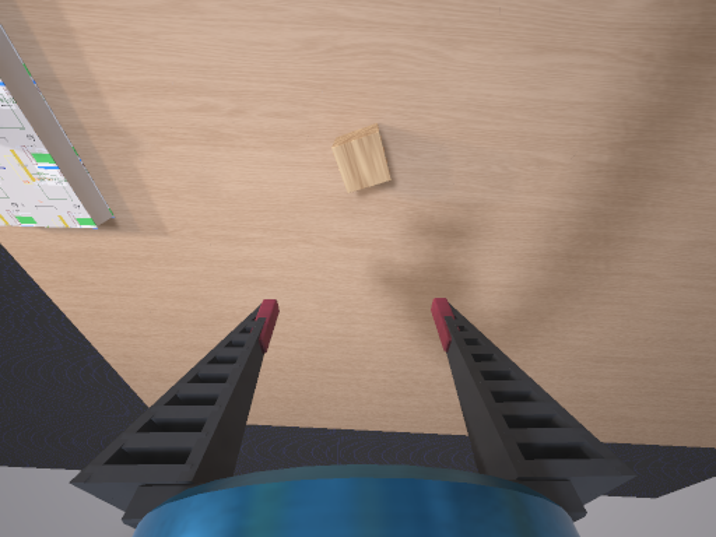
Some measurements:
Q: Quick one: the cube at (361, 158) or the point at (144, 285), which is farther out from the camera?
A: The point at (144, 285) lies farther out.
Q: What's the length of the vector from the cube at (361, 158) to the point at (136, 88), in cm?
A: I get 25.9 cm.
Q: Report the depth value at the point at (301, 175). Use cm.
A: Looks like 34.4 cm.
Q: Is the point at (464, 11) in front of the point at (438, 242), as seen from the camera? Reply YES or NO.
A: YES
